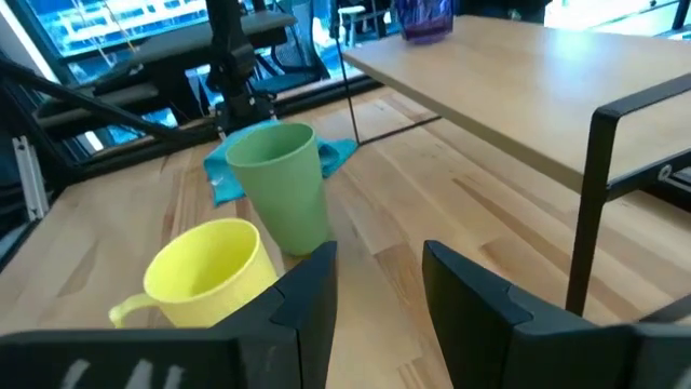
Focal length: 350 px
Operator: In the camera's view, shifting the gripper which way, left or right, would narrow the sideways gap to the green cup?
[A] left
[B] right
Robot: A
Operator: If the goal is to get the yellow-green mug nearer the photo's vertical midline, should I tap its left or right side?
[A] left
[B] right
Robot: A
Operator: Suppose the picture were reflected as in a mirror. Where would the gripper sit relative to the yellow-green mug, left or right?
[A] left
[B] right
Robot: A
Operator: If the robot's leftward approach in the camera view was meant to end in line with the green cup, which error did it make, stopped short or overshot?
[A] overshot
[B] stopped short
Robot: B
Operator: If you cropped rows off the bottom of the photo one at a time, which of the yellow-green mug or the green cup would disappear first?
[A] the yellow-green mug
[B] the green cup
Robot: A
